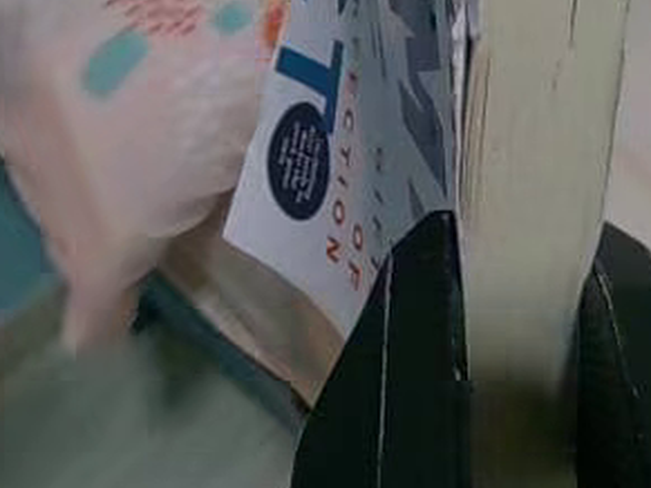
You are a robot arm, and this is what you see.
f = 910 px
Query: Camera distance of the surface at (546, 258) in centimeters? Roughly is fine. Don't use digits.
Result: Eight centimetres.
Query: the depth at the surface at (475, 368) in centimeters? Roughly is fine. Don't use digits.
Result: Eight centimetres.
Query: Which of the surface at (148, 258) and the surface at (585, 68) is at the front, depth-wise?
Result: The surface at (585, 68).
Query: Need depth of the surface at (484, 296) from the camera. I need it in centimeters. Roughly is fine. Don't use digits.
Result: Eight centimetres.
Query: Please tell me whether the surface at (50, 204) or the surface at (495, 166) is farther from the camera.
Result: The surface at (50, 204).
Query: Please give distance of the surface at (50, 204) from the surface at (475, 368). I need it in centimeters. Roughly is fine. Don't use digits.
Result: Forty-seven centimetres.
